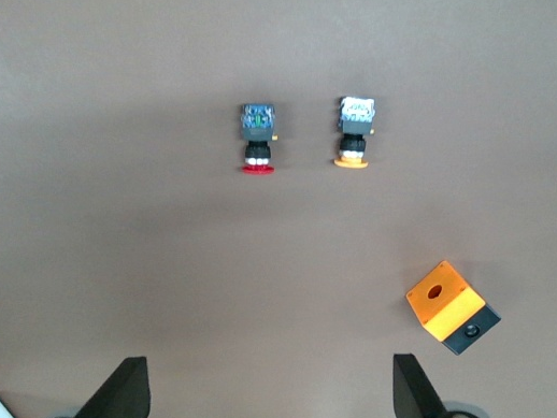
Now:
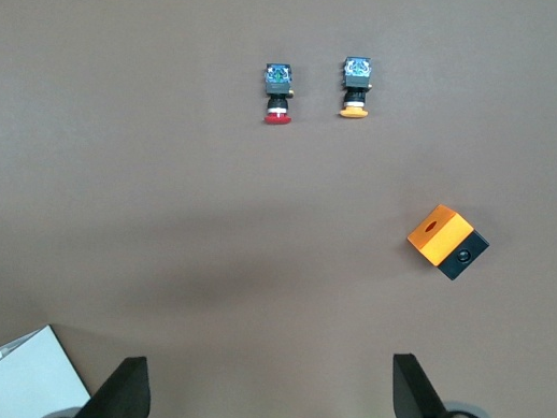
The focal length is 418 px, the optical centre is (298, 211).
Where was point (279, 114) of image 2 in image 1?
[259, 165]
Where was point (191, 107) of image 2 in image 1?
[150, 152]
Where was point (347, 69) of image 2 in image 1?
[345, 112]
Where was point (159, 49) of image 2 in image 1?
[104, 79]
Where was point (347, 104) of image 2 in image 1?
[344, 154]
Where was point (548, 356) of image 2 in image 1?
[545, 406]
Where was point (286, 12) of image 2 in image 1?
[268, 34]
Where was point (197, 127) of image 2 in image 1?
[158, 175]
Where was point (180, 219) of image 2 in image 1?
[142, 279]
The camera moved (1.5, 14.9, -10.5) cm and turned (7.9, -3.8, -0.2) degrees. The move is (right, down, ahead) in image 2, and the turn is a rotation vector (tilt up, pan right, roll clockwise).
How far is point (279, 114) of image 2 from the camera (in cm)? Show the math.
In image 1: (259, 165)
Lens distortion: small
Without the rotation = (259, 165) rotated by (-7.9, 3.8, 0.2) degrees = (287, 223)
Disparity in y = 223 − 114 = 109 px
Pixels from centre = 223 − 211 = 12 px
Depth = (focal length × move down − pixels from centre × move ahead) ÷ disparity = (418 × 14.9 − 12 × (-10.5)) ÷ 109 = (6228.2 − (-126)) ÷ 109 = 6354.2 ÷ 109 = 58.3 cm
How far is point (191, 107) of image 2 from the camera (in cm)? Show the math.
In image 1: (150, 152)
Lens distortion: small
Without the rotation = (150, 152) rotated by (-7.9, 3.8, 0.2) degrees = (182, 210)
Disparity in y = 210 − 107 = 103 px
Pixels from centre = 210 − 211 = -1 px
Depth = (focal length × move down − pixels from centre × move ahead) ÷ disparity = (418 × 14.9 − (-1) × (-10.5)) ÷ 103 = (6228.2 − 10.5) ÷ 103 = 6217.7 ÷ 103 = 60.4 cm
